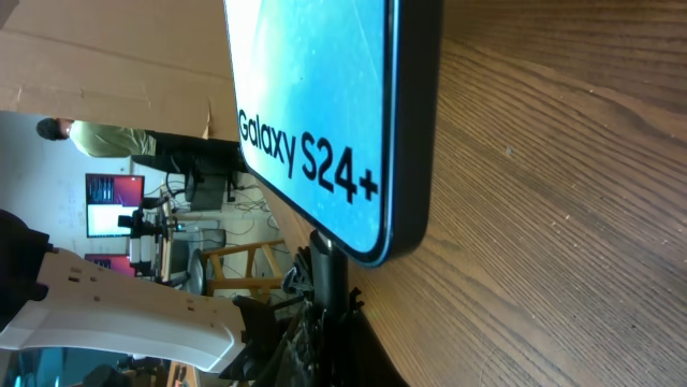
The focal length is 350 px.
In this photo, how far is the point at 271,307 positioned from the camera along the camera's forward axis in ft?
1.459

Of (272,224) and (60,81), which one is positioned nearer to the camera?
(60,81)

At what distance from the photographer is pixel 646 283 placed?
207mm

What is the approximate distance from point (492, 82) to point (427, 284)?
0.202 m

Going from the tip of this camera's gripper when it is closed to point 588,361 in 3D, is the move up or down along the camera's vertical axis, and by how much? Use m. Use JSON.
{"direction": "down", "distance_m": 0.079}

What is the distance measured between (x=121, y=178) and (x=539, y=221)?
2.471 meters

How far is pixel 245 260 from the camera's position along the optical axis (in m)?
2.335

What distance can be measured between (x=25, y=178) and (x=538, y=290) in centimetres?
398.2

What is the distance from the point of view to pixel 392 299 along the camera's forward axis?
15.76 inches

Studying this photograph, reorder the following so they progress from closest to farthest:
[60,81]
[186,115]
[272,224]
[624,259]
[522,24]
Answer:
[624,259]
[522,24]
[60,81]
[186,115]
[272,224]

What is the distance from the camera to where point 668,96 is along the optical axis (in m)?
0.204

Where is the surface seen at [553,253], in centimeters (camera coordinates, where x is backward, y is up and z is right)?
(-25.3, -4.5, 15.6)

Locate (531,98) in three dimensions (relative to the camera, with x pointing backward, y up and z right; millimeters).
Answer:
(-273, 74, 151)

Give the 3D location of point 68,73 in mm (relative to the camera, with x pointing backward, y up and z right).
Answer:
(-632, 217, -499)

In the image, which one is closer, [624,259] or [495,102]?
[624,259]

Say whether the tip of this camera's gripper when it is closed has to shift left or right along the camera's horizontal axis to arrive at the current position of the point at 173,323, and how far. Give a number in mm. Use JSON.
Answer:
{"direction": "left", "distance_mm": 155}

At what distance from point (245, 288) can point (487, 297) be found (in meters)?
1.679

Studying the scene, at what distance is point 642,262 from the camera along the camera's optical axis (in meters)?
0.210

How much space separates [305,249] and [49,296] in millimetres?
360

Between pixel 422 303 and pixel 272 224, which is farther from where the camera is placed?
pixel 272 224

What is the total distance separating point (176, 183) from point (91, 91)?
2.751 meters

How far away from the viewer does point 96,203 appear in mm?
2143

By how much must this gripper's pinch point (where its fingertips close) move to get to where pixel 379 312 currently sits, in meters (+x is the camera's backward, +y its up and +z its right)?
(-0.323, -0.109, 0.047)

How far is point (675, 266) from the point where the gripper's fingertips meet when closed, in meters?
0.217

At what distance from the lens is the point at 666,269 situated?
201mm

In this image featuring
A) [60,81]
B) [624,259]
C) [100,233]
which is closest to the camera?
[624,259]

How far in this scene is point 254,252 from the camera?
231.7 cm
